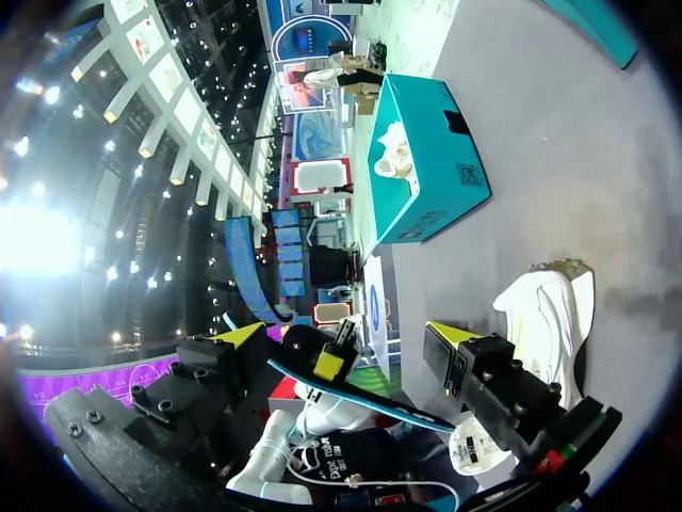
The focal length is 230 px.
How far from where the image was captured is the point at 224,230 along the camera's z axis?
720.7cm

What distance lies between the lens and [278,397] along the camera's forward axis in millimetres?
4340

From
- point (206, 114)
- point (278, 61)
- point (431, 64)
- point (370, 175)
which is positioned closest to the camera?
point (370, 175)

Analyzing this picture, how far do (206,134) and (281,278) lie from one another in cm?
575.4

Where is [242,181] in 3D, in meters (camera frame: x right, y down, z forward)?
(-3.979, -2.442, 7.812)

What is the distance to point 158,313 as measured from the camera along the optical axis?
431.9 centimetres

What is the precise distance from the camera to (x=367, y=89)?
3459 millimetres

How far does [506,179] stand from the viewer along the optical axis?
275 millimetres

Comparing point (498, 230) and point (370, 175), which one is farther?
point (370, 175)

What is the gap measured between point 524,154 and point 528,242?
126mm

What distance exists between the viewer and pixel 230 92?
6.54 metres

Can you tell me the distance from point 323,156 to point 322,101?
6.558 feet

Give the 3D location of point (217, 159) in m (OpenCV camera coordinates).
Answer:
(-4.531, -3.040, 6.667)

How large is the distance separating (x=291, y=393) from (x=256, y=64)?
39.156 feet

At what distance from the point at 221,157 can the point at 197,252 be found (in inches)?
135.39

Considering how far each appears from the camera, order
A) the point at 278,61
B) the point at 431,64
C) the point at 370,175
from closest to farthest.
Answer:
the point at 370,175 < the point at 431,64 < the point at 278,61

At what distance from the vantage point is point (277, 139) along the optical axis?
333.20 inches

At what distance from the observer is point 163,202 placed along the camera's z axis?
4650 mm

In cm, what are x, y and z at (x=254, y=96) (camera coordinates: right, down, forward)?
(-391.0, -633.1, 752.4)

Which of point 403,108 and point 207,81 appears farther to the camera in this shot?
point 207,81

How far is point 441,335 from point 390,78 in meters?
0.47

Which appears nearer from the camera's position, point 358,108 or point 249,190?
point 358,108

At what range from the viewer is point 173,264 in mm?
5107
